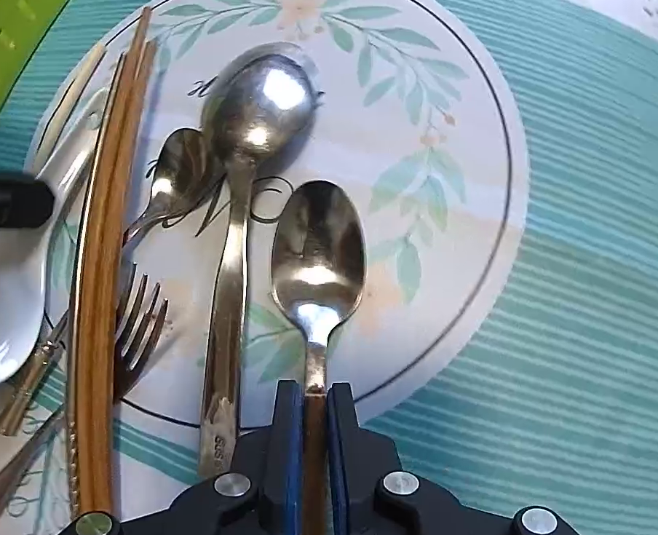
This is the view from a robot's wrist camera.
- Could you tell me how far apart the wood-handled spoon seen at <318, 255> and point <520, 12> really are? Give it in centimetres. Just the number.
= 13.7
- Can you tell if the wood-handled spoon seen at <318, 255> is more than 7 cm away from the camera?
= Yep.
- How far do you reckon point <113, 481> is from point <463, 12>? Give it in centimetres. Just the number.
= 22.4
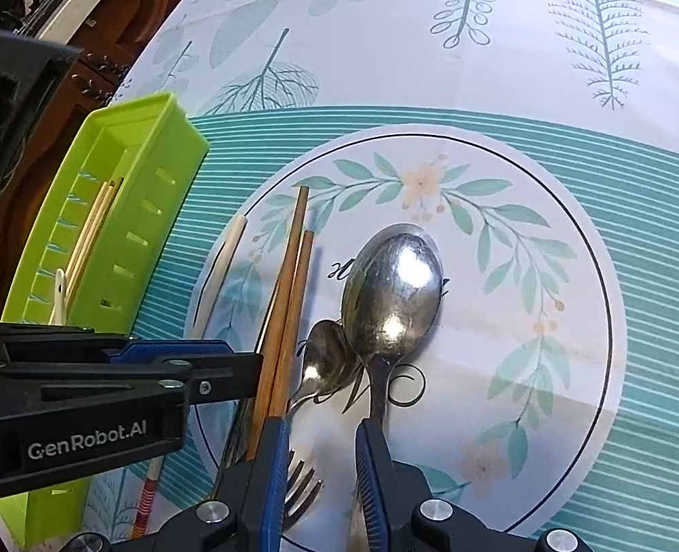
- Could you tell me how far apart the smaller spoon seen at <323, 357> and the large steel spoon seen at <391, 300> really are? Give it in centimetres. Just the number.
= 3.5
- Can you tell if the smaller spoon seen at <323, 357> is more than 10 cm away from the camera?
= Yep.
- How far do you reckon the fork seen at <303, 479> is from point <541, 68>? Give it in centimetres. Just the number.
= 22.9
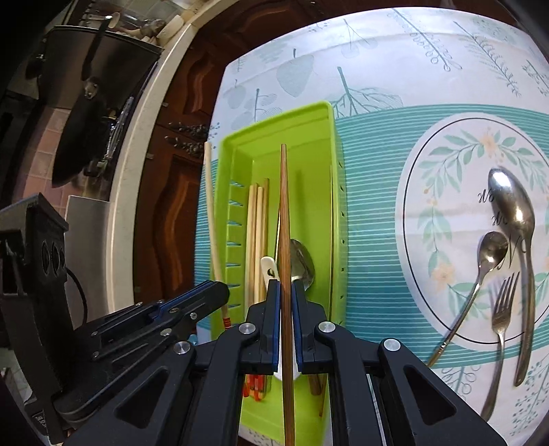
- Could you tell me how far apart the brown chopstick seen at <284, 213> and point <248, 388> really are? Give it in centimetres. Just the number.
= 20.0
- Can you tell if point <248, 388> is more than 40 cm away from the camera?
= Nope.
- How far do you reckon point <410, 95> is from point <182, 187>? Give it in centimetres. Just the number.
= 41.0
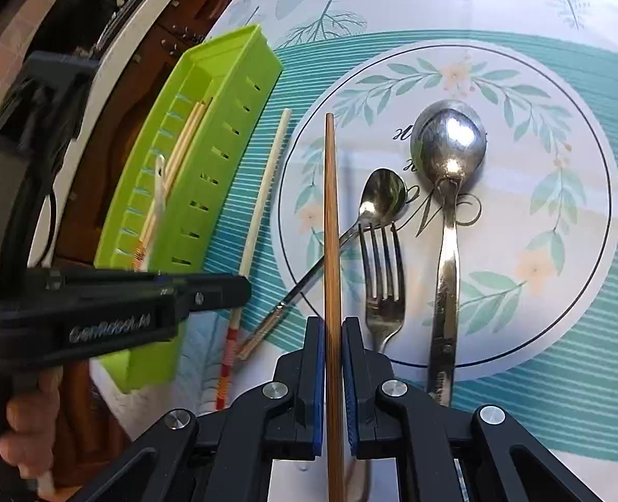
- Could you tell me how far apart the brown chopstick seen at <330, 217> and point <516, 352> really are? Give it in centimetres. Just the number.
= 10.4
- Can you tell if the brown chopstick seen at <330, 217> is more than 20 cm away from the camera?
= Nope.
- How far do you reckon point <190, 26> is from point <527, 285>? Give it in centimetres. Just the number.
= 62.0
